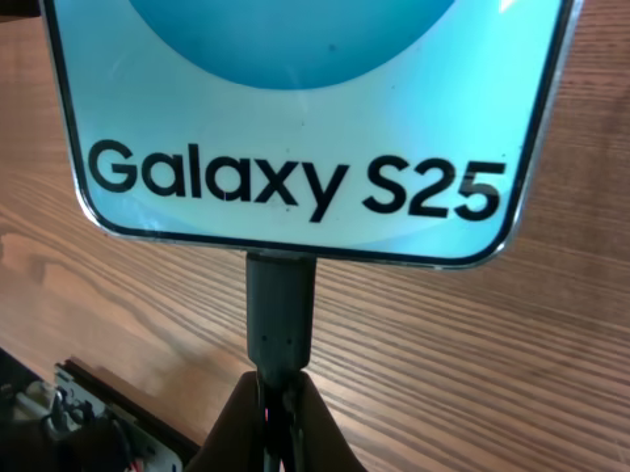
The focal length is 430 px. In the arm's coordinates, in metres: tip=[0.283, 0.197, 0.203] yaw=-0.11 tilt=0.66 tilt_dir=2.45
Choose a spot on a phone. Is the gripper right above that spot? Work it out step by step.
Phone: pixel (316, 126)
Spot straight below the gripper: (458, 266)
Error right in the image ≈ 0.020 m, ignoring height (the point only appears left of the landing spot because of the viewpoint)
Error up in the image ≈ 0.053 m
Image right, in the arm's axes = (cos(yaw), sin(yaw)) = (cos(-0.11), sin(-0.11)) = (0.994, -0.110)
Image up, in the arm's axes = (-sin(yaw), cos(yaw)) = (0.110, 0.994)
Move = error right · image right + error up · image up = 0.020 · (0.994, -0.110) + 0.053 · (0.110, 0.994) = (0.026, 0.050) m
Goal = tip + move = (0.283, 0.197) + (0.026, 0.050) = (0.309, 0.247) m
Distance to move = √(0.026² + 0.050²) = 0.056 m
Lined up (within 0.02 m)? 0.056 ≥ 0.02, so no
